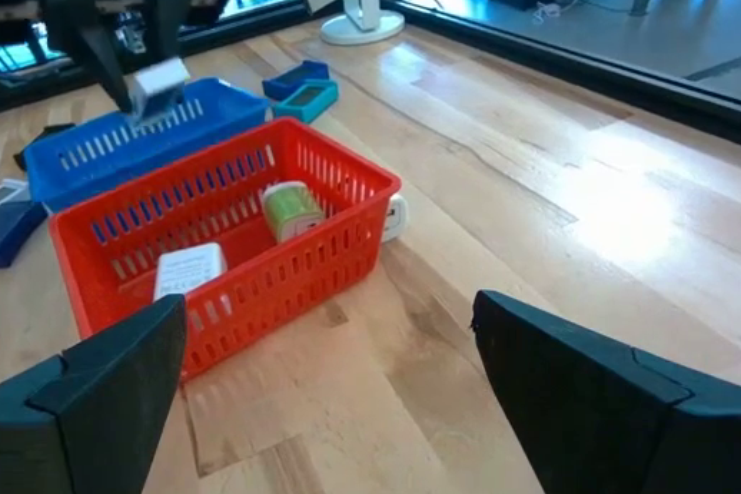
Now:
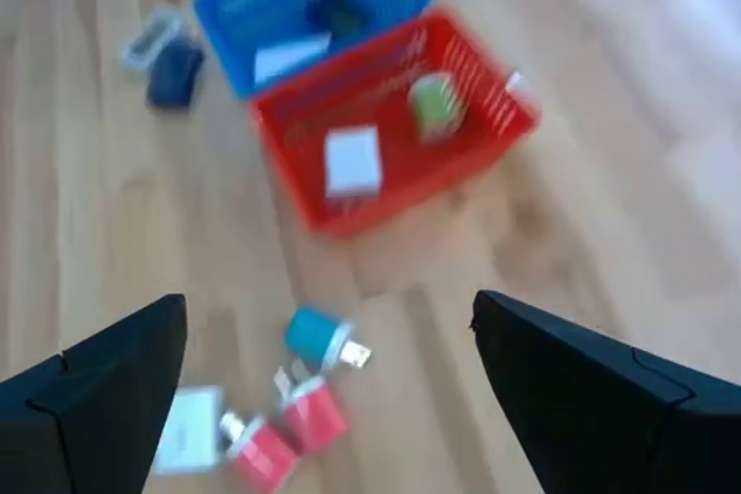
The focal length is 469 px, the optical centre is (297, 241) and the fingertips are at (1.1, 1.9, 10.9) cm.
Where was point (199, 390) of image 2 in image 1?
out of view
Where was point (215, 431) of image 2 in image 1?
out of view
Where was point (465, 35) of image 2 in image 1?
[312, 133]
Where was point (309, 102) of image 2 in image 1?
[136, 224]
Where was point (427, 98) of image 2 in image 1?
[278, 200]
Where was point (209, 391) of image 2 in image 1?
out of view
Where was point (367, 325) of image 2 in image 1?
out of view
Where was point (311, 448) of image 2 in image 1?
out of view
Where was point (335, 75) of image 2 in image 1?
[165, 185]
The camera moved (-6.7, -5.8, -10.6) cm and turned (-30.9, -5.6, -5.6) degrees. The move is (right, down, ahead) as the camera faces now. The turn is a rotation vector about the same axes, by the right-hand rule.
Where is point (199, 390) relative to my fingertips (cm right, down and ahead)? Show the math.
Same point in image 1: out of view, so can't triangulate
Estimated depth ≈ 29.2 cm
Right of the camera = (x - centre x) · depth / focal length = (199 - 297) · 29.2 / 469 = -6.1 cm
Down from the camera = (y - centre y) · depth / focal length = (390 - 241) · 29.2 / 469 = 9.3 cm
Offset = (right, down, depth) - fingertips = (-6.1, 9.3, 29.2) - (1.1, 1.9, 10.9) = (-7.2, 7.4, 18.3) cm
Between the fingers? no
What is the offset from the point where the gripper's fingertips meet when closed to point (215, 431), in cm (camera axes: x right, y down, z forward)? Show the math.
Same point in image 1: out of view, so can't triangulate
Estimated depth ≈ 28.3 cm
Right of the camera = (x - centre x) · depth / focal length = (215 - 297) · 28.3 / 469 = -4.9 cm
Down from the camera = (y - centre y) · depth / focal length = (431 - 241) · 28.3 / 469 = 11.5 cm
Offset = (right, down, depth) - fingertips = (-4.9, 11.5, 28.3) - (1.1, 1.9, 10.9) = (-6.0, 9.6, 17.4) cm
Between the fingers? no
